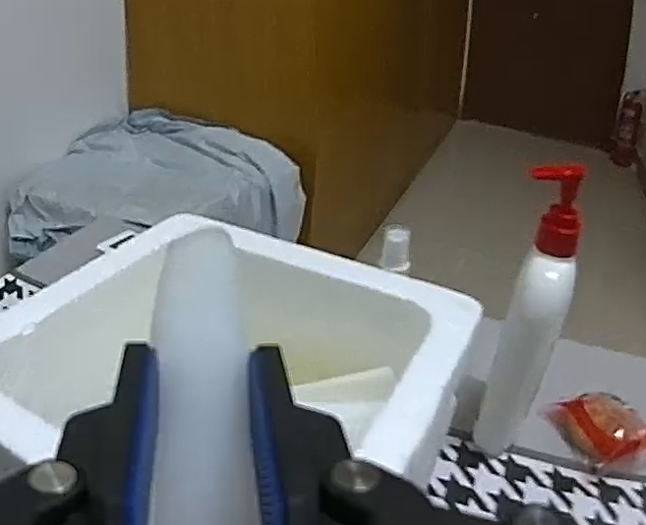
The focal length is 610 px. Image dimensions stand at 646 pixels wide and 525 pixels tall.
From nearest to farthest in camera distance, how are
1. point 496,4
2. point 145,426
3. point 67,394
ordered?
point 145,426 < point 67,394 < point 496,4

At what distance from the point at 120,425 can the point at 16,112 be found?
1416mm

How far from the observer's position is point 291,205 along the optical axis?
150.6 cm

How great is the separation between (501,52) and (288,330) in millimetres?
3715

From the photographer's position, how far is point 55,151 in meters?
1.434

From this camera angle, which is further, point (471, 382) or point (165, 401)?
point (471, 382)

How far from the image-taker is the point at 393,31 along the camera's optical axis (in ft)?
6.530

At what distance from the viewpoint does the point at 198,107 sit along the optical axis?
5.217 ft

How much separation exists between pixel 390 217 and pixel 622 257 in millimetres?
1035

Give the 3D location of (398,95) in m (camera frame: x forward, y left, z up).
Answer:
(2.216, -0.300, 0.619)

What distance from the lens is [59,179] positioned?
52.20 inches

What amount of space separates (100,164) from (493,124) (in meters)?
3.010

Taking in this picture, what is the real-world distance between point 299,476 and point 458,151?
336.4 cm

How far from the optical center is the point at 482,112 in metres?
3.793

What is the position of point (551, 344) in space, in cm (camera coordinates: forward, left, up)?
(36.3, -14.6, -5.3)

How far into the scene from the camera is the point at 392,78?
2.092 m

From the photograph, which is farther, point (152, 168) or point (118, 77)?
point (118, 77)

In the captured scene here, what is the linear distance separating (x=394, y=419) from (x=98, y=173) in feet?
4.305

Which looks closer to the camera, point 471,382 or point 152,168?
point 471,382

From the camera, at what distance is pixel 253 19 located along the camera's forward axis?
140.9 cm

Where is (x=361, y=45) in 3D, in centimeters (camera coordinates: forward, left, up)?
(168.5, -12.7, 62.5)

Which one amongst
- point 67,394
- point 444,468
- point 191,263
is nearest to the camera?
point 191,263

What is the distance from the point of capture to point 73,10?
133.4cm
